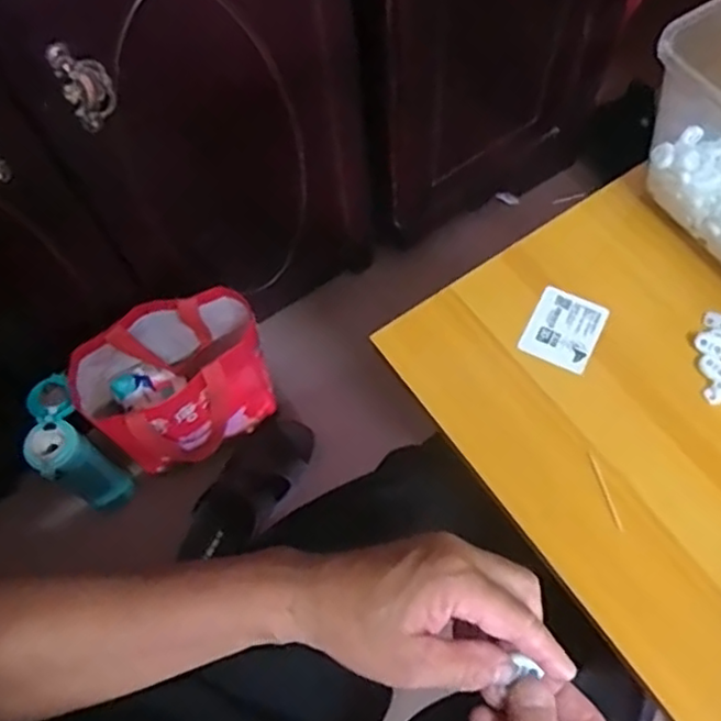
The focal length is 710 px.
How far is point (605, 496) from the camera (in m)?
0.473
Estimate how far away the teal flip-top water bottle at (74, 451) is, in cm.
91.3
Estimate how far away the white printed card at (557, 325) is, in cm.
52.4
